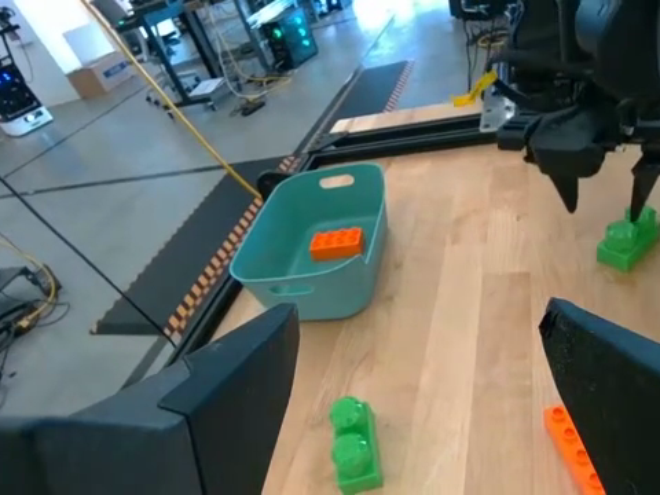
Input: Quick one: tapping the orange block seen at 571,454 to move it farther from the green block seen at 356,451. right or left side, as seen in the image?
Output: left
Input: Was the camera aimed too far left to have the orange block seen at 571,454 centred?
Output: yes
